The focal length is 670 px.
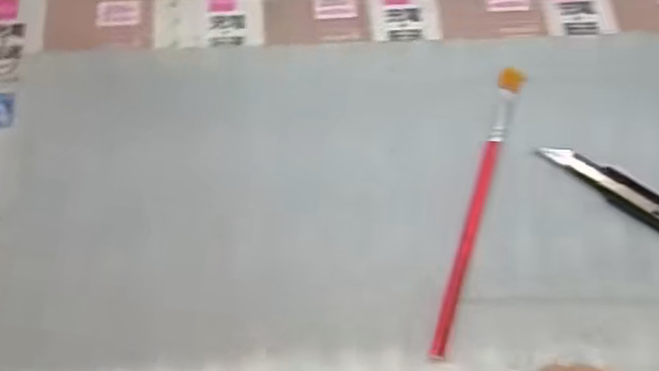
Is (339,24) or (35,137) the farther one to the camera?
(339,24)

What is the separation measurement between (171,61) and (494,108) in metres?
0.169

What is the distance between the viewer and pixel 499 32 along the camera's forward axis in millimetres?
368

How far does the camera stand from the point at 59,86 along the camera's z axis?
1.096 feet

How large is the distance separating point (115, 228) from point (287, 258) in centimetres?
8.3

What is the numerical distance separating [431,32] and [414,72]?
2.9 cm

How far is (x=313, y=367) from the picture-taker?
12.01 inches

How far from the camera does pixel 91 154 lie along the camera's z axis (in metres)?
0.323

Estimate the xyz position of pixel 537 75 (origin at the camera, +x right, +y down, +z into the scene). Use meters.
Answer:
(0.108, -0.058, 0.359)

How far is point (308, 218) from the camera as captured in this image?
32.7 centimetres

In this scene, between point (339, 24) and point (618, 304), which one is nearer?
point (618, 304)

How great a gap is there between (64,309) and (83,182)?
61 mm

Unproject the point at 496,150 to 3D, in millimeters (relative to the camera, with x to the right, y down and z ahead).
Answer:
(82, -18, 341)

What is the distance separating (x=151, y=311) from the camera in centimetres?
30.6

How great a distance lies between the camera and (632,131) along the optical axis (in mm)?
355

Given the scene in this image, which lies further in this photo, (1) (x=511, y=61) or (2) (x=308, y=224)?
(1) (x=511, y=61)

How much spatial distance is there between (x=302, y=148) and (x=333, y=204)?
3.2 cm

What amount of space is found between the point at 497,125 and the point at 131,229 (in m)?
0.189

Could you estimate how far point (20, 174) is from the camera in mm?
319

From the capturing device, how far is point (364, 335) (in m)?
0.311

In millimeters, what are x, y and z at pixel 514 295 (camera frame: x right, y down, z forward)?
(84, 50, 322)
